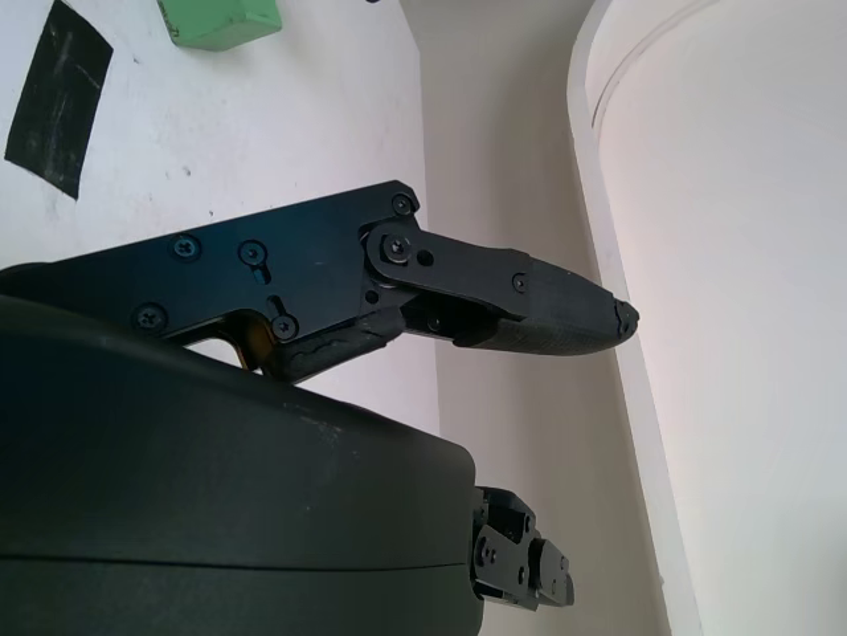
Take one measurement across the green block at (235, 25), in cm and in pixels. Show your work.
Physical size: about 6.2 cm
Edges: (167, 25), (281, 25)
Size in pixels = 281 - 167 = 114 px
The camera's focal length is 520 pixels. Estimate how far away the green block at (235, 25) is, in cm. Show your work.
Distance = focal length * physical size / size in pixels = 520 * 6.2 / 114 = 28.3 cm
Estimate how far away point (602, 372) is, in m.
0.74
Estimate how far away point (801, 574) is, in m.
0.61
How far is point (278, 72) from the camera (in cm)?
40.6
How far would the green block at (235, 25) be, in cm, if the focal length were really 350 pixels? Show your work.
Distance = focal length * physical size / size in pixels = 350 * 6.2 / 114 = 19.0 cm
